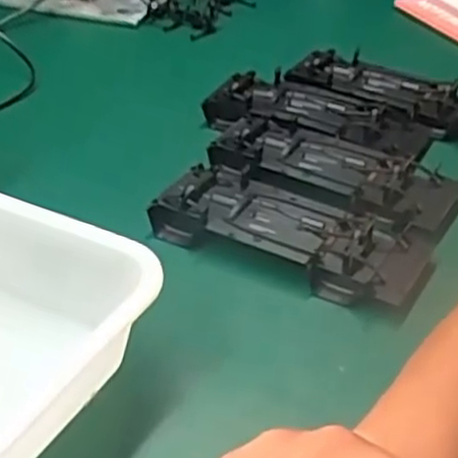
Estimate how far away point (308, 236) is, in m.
0.505
